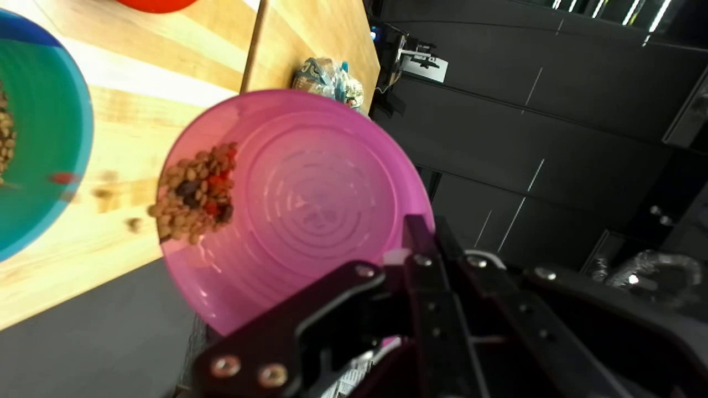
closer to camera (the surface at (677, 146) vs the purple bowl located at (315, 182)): The purple bowl located at (315, 182)
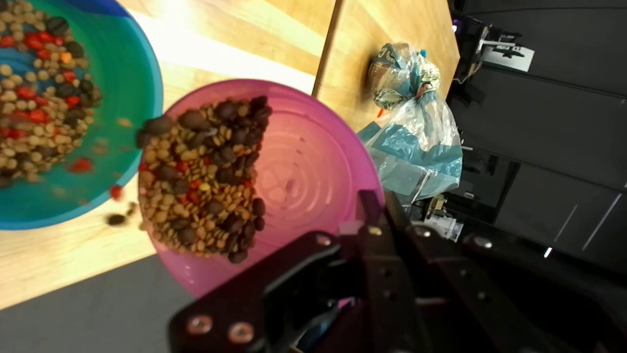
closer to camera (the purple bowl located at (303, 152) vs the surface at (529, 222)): The purple bowl located at (303, 152)
